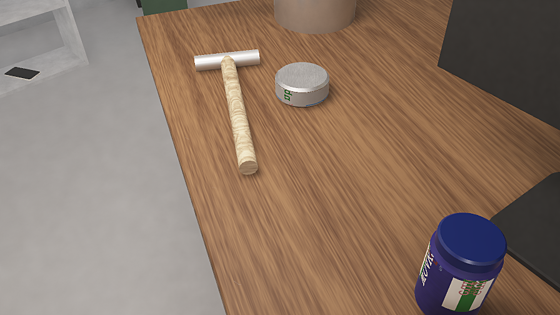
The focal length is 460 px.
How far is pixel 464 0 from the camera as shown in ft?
1.665

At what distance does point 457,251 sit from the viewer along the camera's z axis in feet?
1.238

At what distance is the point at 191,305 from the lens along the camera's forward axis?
4.239ft

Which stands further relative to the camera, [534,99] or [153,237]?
[153,237]

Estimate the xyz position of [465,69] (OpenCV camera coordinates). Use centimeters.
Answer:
(22.0, -10.4, 54.3)

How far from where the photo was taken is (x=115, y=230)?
59.04 inches

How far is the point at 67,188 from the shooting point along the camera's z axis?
1.647 meters

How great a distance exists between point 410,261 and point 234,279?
18.9 centimetres

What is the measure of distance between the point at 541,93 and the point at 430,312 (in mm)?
254

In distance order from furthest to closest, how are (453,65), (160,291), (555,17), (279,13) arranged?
(160,291) > (279,13) > (453,65) > (555,17)

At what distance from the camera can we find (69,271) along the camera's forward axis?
1.383m

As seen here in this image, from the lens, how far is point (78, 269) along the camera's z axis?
1390 millimetres

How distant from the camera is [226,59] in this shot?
768mm

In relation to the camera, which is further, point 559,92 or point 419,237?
point 419,237

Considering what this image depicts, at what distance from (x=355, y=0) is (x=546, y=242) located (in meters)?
0.583

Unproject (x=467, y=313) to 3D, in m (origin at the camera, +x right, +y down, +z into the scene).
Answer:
(0.170, 0.142, 0.415)

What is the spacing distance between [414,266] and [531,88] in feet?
0.741
